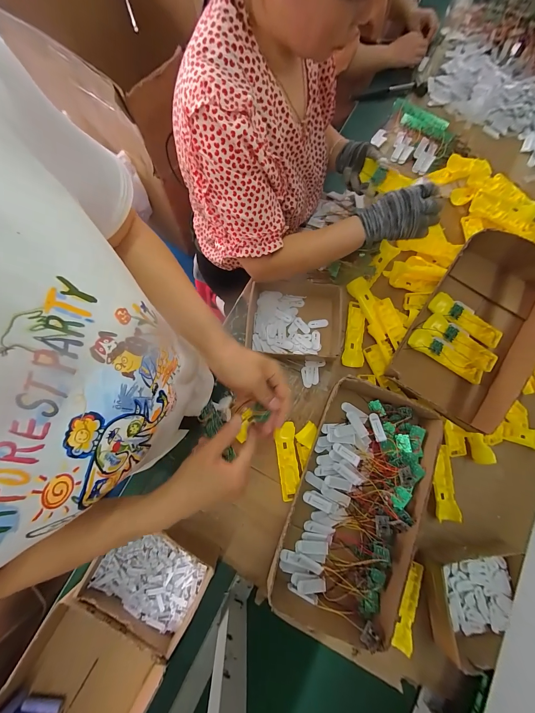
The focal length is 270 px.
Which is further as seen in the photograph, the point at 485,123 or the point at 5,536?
the point at 485,123

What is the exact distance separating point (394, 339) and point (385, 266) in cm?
19.3

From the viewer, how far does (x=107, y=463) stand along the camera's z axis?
0.755 ft

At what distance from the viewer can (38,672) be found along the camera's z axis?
1.652 ft

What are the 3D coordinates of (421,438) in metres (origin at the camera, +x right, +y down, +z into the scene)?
(0.310, 0.166, 0.541)

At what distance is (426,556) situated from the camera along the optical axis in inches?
22.04

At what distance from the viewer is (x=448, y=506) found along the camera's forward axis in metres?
0.590

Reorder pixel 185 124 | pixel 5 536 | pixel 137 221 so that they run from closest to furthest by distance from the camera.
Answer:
pixel 5 536 → pixel 137 221 → pixel 185 124

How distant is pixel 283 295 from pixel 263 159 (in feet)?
0.990

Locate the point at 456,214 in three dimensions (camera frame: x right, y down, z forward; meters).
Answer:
(0.520, -0.390, 0.740)

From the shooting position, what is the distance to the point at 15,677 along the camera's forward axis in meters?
0.448

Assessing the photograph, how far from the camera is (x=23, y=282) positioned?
15.8 centimetres

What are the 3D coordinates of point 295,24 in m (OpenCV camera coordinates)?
(0.037, -0.438, 0.354)

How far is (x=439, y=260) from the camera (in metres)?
0.680

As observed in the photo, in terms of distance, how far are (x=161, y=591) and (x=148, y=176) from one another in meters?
1.209

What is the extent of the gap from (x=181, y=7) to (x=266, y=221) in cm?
109.7

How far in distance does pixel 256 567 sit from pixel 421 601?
35.4 cm

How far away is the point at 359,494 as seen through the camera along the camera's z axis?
0.541 metres

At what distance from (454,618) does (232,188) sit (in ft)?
3.029

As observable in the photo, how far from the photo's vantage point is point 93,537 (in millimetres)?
290

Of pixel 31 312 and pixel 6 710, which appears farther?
pixel 6 710

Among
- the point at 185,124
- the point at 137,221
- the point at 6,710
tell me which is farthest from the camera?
the point at 6,710

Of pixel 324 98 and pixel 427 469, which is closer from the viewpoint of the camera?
pixel 427 469
